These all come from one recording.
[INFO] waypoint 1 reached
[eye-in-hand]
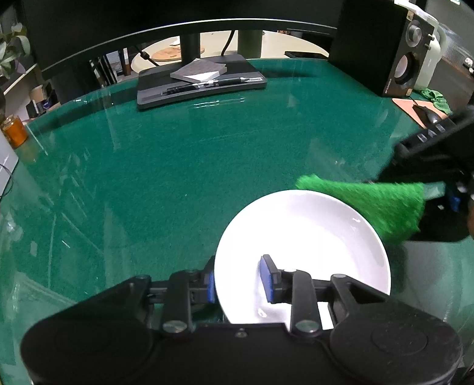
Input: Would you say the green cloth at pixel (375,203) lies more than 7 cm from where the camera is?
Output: yes
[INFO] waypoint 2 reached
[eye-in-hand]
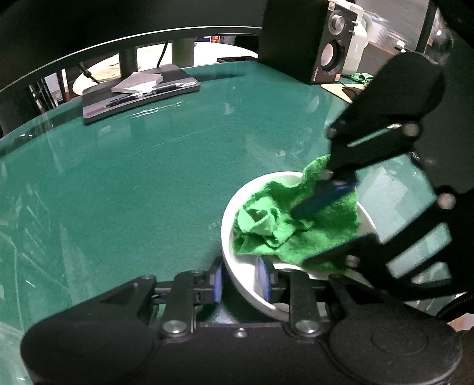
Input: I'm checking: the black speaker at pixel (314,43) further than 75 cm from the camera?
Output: no
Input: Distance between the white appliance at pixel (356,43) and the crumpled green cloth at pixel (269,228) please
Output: Estimated: 70.5 cm.
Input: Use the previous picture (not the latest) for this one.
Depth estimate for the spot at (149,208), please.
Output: Somewhere near 20.7 cm.
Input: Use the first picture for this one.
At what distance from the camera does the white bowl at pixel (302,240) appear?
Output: The depth is 15.7 cm.
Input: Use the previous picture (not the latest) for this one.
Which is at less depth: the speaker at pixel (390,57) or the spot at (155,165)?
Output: The spot at (155,165), I think.
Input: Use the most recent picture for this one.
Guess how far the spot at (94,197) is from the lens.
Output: Close to 20.7 cm.
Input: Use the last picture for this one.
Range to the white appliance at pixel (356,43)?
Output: Roughly 51.2 cm.
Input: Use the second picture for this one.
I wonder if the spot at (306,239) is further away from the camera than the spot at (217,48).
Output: no
